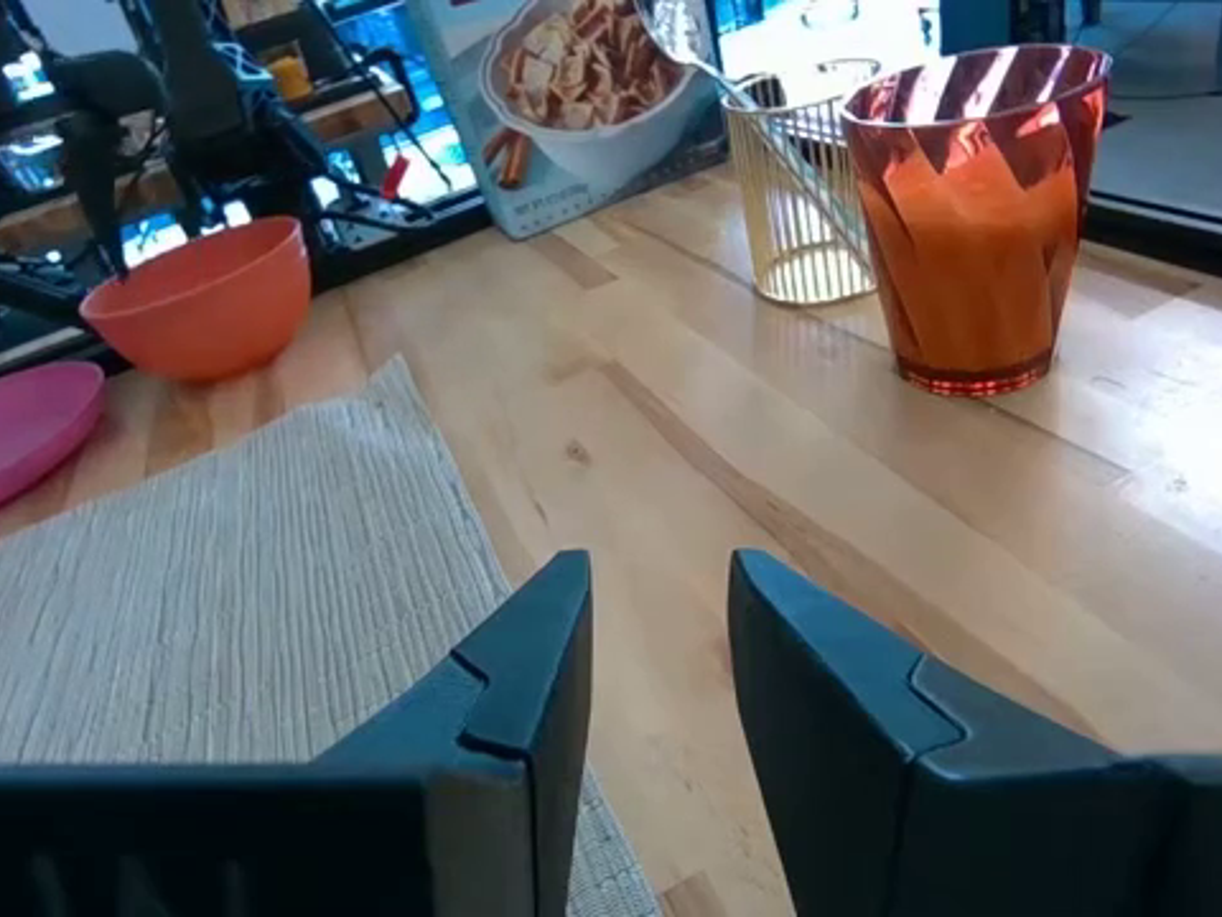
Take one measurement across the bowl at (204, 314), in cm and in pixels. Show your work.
Actual size ≈ 13.1 cm
Edge pixels: (108, 342), (308, 275)
Size in the image = √((308 − 108)² + (342 − 275)²) = 211 px
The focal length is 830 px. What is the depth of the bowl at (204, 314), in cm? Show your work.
Depth = focal length × actual size ÷ size in the image = 830 × 13.1 ÷ 211 = 51.5 cm
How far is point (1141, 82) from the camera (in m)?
2.549
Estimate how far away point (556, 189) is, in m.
0.645
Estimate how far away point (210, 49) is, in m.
0.568
